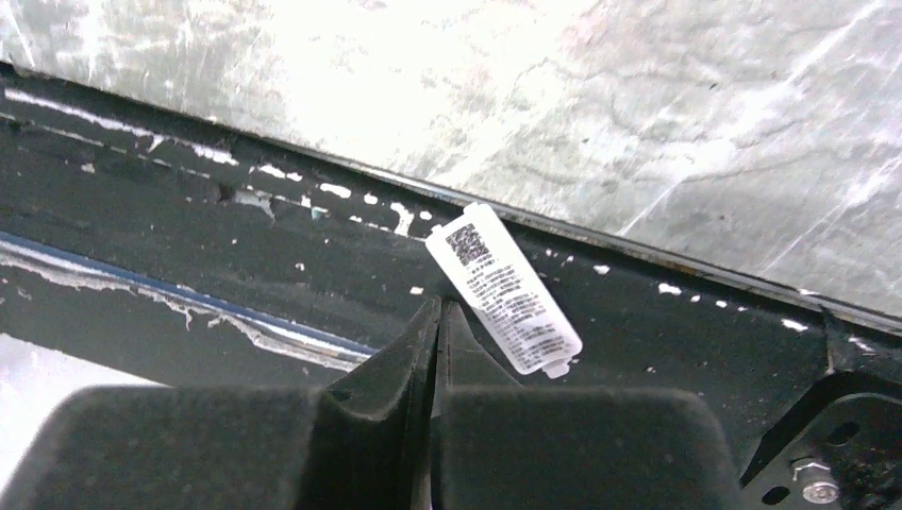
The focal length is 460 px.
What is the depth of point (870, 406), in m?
0.135
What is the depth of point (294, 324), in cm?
17.1
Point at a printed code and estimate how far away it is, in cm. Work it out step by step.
Position in the image: (465, 241)
Endpoints: (458, 229), (475, 260)
Apparent span = sqrt((475 - 458)**2 + (260 - 229)**2) = 35 px
Physical span ~ 1.1 cm
Distance = focal length * physical span / apparent span = 460 * 1.1 / 35 = 14.5 cm
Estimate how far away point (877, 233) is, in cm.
11.8
